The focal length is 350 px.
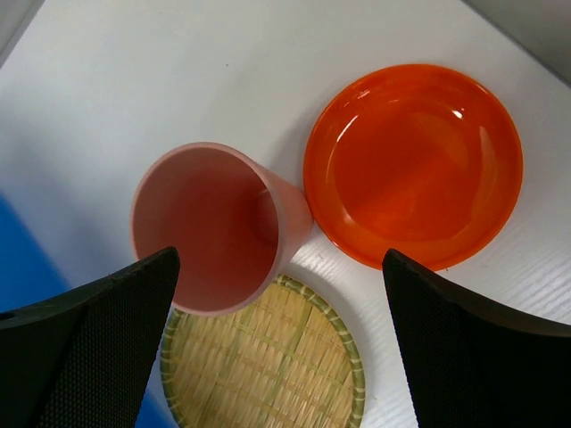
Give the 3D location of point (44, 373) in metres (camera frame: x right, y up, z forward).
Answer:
(-0.050, -0.033, 0.070)

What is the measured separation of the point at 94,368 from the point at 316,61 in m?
0.265

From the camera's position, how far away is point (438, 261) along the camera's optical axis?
0.821 feet

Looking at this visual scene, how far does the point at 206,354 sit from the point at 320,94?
0.797 feet

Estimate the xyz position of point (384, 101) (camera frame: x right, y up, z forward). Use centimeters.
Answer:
(6.8, 8.3, 26.3)

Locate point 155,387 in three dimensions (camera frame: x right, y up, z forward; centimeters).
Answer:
(-13.2, -16.9, 33.3)

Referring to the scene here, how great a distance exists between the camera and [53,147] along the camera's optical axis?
36.1cm

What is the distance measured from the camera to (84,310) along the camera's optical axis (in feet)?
0.273

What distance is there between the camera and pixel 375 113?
10.48 inches

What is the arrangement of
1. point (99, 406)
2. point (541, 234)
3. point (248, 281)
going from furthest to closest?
point (541, 234) > point (248, 281) > point (99, 406)

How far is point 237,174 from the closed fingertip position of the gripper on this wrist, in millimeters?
110

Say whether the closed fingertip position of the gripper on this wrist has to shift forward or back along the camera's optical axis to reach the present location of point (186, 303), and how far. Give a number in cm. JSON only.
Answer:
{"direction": "forward", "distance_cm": 3.2}

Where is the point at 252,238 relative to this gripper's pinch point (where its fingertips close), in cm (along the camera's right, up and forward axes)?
(-2.9, -0.4, 15.0)

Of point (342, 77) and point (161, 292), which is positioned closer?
point (161, 292)

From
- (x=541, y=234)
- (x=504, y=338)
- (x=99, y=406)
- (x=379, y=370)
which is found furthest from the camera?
(x=379, y=370)

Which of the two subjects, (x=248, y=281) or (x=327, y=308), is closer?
(x=248, y=281)

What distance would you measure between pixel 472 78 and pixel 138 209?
0.758ft

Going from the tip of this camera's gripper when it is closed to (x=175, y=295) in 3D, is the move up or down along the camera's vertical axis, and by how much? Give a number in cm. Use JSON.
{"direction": "down", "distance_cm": 2.6}

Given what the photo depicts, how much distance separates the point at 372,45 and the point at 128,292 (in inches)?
10.01

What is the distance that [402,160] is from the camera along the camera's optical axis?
0.864ft

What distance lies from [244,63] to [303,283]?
194 mm

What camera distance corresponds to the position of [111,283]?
0.100 meters

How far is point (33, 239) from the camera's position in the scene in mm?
367

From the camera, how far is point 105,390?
0.092m

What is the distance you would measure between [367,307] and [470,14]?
0.234 meters

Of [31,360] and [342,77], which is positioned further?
[342,77]

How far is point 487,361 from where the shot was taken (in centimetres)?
6.8
